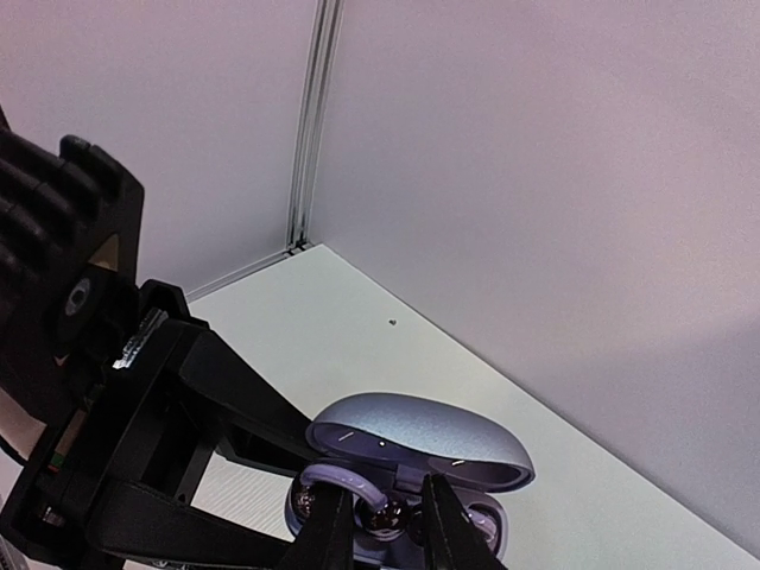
Across and up/down, how far is the grey-purple charging case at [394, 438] from where the TCP is pointing (mm)?
Approximately 2 mm to the right and 16 mm up.
